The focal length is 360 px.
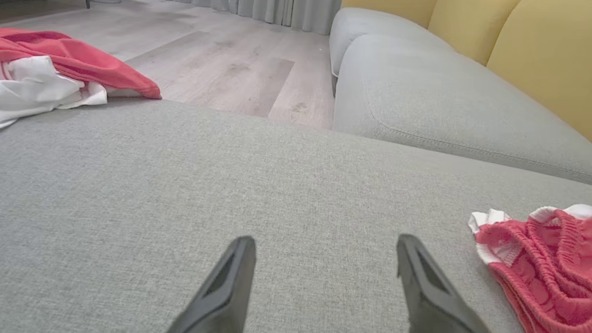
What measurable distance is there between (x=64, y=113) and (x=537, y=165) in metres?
0.716

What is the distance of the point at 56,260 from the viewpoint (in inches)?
8.17

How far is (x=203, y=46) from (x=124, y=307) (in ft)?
7.616

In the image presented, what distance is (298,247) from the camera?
23.8cm

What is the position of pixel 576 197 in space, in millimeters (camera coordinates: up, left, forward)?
(-34, -328, 386)

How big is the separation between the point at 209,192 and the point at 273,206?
0.166 ft

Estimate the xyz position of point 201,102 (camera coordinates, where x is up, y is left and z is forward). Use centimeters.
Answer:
(24.6, 36.8, 148.9)

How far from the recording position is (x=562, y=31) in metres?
1.083

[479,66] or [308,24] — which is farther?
[308,24]

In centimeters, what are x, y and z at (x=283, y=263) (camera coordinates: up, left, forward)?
(-6.2, 0.8, 22.5)

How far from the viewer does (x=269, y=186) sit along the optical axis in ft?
0.985

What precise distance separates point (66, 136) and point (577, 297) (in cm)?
41.9

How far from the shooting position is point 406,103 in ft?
2.323

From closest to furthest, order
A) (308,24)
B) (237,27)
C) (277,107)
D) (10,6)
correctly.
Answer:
1. (277,107)
2. (10,6)
3. (237,27)
4. (308,24)

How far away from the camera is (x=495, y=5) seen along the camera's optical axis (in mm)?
1593

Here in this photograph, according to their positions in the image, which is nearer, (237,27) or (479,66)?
(479,66)

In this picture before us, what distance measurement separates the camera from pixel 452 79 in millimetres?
915

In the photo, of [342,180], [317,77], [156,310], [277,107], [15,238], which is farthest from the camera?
[317,77]

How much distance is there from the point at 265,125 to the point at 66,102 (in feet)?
0.694

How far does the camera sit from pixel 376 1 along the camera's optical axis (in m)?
2.728

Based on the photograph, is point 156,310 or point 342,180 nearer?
point 156,310

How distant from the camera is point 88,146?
12.88 inches

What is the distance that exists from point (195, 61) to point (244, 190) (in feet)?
6.129
